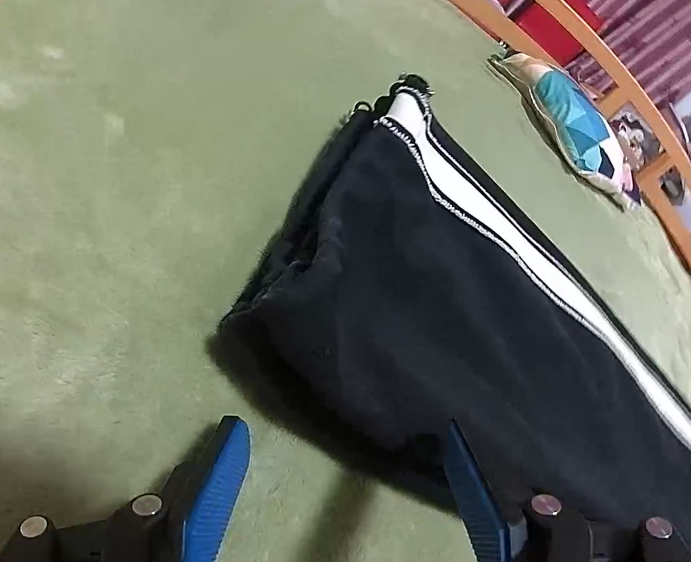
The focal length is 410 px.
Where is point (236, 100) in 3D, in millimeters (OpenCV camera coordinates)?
(-61, -104, 212)

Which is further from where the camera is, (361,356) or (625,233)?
(625,233)

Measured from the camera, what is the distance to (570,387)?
0.220 meters

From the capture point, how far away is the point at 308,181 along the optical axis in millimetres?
197

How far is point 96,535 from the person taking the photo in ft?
0.200

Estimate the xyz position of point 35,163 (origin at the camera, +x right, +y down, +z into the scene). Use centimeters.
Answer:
(-11.8, -4.8, 12.0)

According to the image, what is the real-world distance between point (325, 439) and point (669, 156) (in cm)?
137.0

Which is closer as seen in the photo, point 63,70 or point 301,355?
point 301,355

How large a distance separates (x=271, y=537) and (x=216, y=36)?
0.295m

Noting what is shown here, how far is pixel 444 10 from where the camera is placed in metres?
0.789

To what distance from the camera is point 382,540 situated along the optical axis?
0.121 m

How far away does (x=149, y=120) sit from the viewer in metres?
0.165

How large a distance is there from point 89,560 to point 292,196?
0.168 metres

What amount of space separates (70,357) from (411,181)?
0.177 meters

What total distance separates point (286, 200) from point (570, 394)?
198 mm

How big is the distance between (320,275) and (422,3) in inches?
34.37

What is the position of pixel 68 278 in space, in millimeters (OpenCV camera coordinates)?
(-88, -3, 109)

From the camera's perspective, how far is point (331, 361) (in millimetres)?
131

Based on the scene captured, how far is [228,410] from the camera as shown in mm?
119

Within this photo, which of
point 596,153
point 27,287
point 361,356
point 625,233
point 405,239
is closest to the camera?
point 27,287

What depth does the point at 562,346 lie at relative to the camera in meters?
0.229

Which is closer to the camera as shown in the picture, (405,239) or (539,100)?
(405,239)

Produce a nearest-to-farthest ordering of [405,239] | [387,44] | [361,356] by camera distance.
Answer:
[361,356], [405,239], [387,44]
